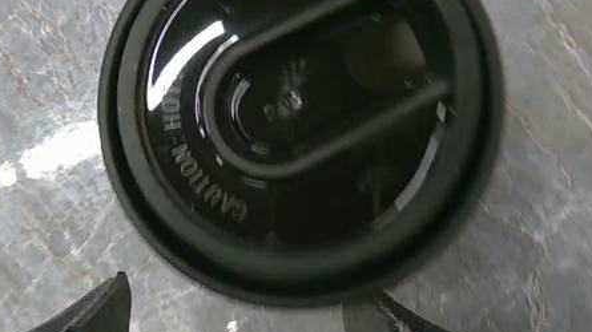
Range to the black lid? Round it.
0.11m

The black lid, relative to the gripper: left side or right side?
right

